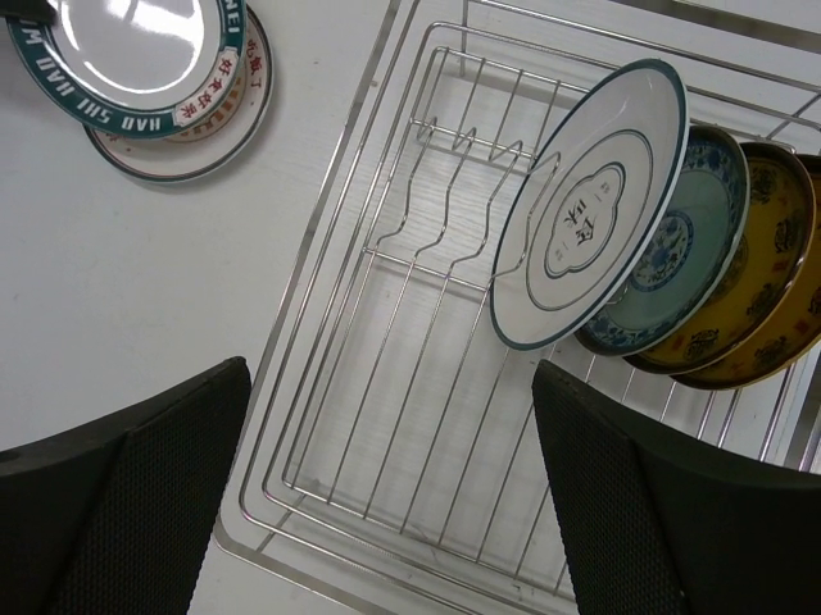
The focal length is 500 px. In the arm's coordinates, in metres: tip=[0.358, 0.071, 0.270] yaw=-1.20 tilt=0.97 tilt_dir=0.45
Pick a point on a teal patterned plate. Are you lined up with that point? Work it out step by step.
Teal patterned plate: pixel (683, 265)
Going straight down, the gripper lands at: (442, 362)
Error right in the picture ≈ 0.146 m
Error up in the picture ≈ 0.058 m
Picture right, in the arm's axes = (cos(yaw), sin(yaw)) = (cos(-1.20), sin(-1.20)) = (0.362, -0.932)
Picture up, in the arm's axes = (-sin(yaw), cos(yaw)) = (0.932, 0.362)
Move = error right × picture right + error up × picture up = 0.146 × (0.362, -0.932) + 0.058 × (0.932, 0.362) = (0.107, -0.115) m
New position = tip + move = (0.358, 0.071) + (0.107, -0.115) = (0.465, -0.044) m
Length of the move = √(0.107² + (-0.115)²) = 0.157 m
Lined up (within 0.02 m)? 0.157 ≥ 0.02, so no
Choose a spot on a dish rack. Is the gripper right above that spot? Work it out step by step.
Dish rack: pixel (389, 467)
Going straight down, the gripper lands at: (442, 362)
Error right in the picture ≈ -0.043 m
Error up in the picture ≈ -0.085 m
Picture right, in the arm's axes = (cos(yaw), sin(yaw)) = (cos(-1.20), sin(-1.20)) = (0.362, -0.932)
Picture up, in the arm's axes = (-sin(yaw), cos(yaw)) = (0.932, 0.362)
Move = error right × picture right + error up × picture up = -0.043 × (0.362, -0.932) + (-0.085) × (0.932, 0.362) = (-0.095, 0.009) m
New position = tip + move = (0.358, 0.071) + (-0.095, 0.009) = (0.263, 0.080) m
Length of the move = √((-0.095)² + 0.009²) = 0.095 m
Lined up (within 0.02 m)? 0.095 ≥ 0.02, so no
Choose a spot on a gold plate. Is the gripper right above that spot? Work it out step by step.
Gold plate: pixel (765, 265)
Going straight down, the gripper lands at: (442, 362)
Error right in the picture ≈ 0.184 m
Error up in the picture ≈ 0.055 m
Picture right, in the arm's axes = (cos(yaw), sin(yaw)) = (cos(-1.20), sin(-1.20)) = (0.362, -0.932)
Picture up, in the arm's axes = (-sin(yaw), cos(yaw)) = (0.932, 0.362)
Move = error right × picture right + error up × picture up = 0.184 × (0.362, -0.932) + 0.055 × (0.932, 0.362) = (0.118, -0.152) m
New position = tip + move = (0.358, 0.071) + (0.118, -0.152) = (0.476, -0.081) m
Length of the move = √(0.118² + (-0.152)²) = 0.192 m
Lined up (within 0.02 m)? 0.192 ≥ 0.02, so no
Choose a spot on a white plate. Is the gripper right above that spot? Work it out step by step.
White plate: pixel (577, 231)
Going straight down, the gripper lands at: (442, 362)
Error right in the picture ≈ 0.089 m
Error up in the picture ≈ 0.081 m
Picture right, in the arm's axes = (cos(yaw), sin(yaw)) = (cos(-1.20), sin(-1.20)) = (0.362, -0.932)
Picture up, in the arm's axes = (-sin(yaw), cos(yaw)) = (0.932, 0.362)
Move = error right × picture right + error up × picture up = 0.089 × (0.362, -0.932) + 0.081 × (0.932, 0.362) = (0.108, -0.054) m
New position = tip + move = (0.358, 0.071) + (0.108, -0.054) = (0.466, 0.017) m
Length of the move = √(0.108² + (-0.054)²) = 0.121 m
Lined up (within 0.02 m)? 0.121 ≥ 0.02, so no
